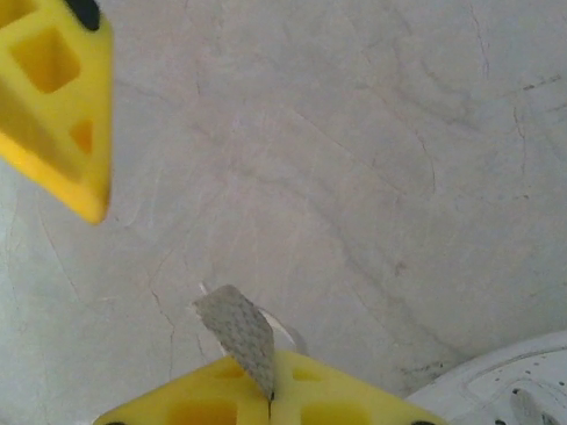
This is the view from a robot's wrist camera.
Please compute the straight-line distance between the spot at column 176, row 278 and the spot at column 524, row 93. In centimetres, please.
26.4 cm.
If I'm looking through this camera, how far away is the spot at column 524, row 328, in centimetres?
24.9 cm.
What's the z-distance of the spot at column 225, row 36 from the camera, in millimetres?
385 mm.
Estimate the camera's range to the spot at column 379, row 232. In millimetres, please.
286 mm.
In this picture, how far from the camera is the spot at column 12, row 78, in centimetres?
7.7 cm.
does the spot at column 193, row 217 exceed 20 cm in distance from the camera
Yes.
